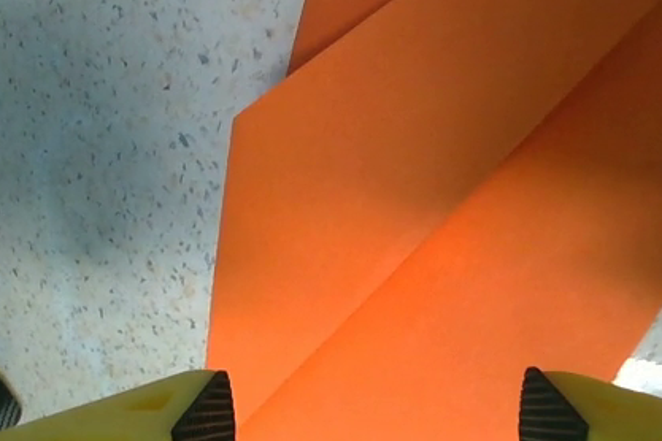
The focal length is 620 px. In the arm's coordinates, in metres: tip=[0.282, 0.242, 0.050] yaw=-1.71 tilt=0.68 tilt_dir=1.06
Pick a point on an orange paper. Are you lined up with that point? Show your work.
Orange paper: pixel (407, 264)
Spot straight below the gripper: (505, 302)
Error right in the picture ~ -0.023 m
Error up in the picture ~ 0.003 m
Picture right, in the arm's axes = (cos(yaw), sin(yaw)) = (cos(-1.71), sin(-1.71)) = (-0.139, -0.990)
Picture up, in the arm's axes = (-sin(yaw), cos(yaw)) = (0.990, -0.139)
Move = error right * picture right + error up * picture up = -0.023 * (-0.139, -0.990) + 0.003 * (0.990, -0.139) = (0.006, 0.022) m
Target = tip + move = (0.282, 0.242) + (0.006, 0.022) = (0.288, 0.264) m
Length of the move = sqrt(0.006**2 + 0.022**2) = 0.023 m
Lined up (within 0.02 m)? 0.023 >= 0.02, so no
